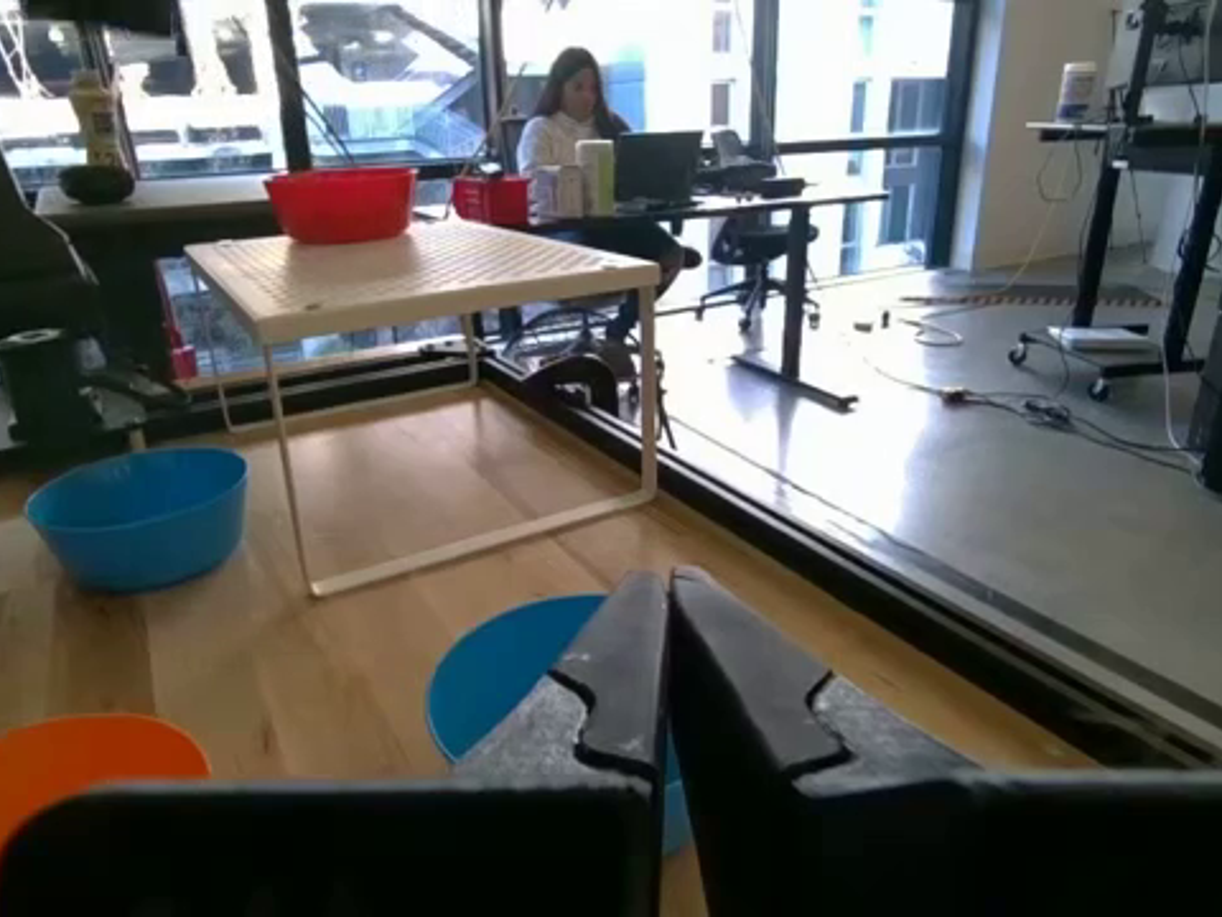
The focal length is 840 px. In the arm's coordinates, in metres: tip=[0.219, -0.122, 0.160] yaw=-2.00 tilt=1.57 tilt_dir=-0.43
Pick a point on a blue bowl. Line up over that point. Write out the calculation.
Blue bowl: pixel (502, 658)
Going straight down, the gripper lands: below the picture
Gap right in the picture ≈ -0.052 m
Gap up in the picture ≈ 0.188 m
Picture right, in the arm's axes = (cos(yaw), sin(yaw)) = (cos(-2.00), sin(-2.00)) = (-0.416, -0.909)
Picture up, in the arm's axes = (-sin(yaw), cos(yaw)) = (0.909, -0.416)
Move = gap right * picture right + gap up * picture up = -0.052 * (-0.416, -0.909) + 0.188 * (0.909, -0.416) = (0.193, -0.031) m
New position = tip + move = (0.219, -0.122) + (0.193, -0.031) = (0.412, -0.153) m
Distance to move = sqrt(0.193^2 + (-0.031)^2) = 0.195 m
Lined up already (within 0.02 m)? 0.195 >= 0.02, so no
